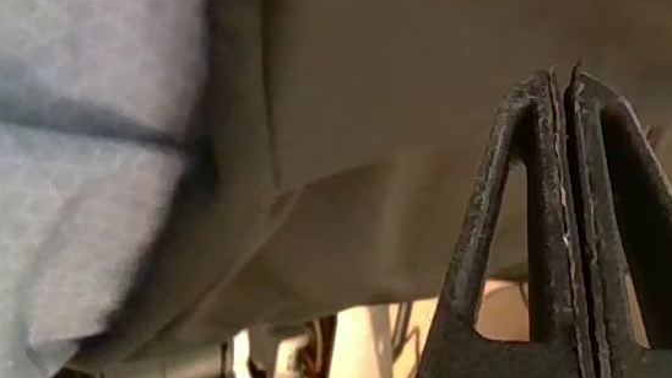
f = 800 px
Prompt: Tell me whether pixel [389, 219] is closer to the camera than pixel [60, 86].
Response: no

Prompt: camera to pixel [168, 307] distance pls
I need it in mm. Number only.
Response: 275

Prompt: Pixel [19, 291] or pixel [591, 30], which one's closer?
Response: pixel [19, 291]

Prompt: What's the z-distance of pixel [42, 285] from the camera? I need it in mm. Number only.
Response: 259

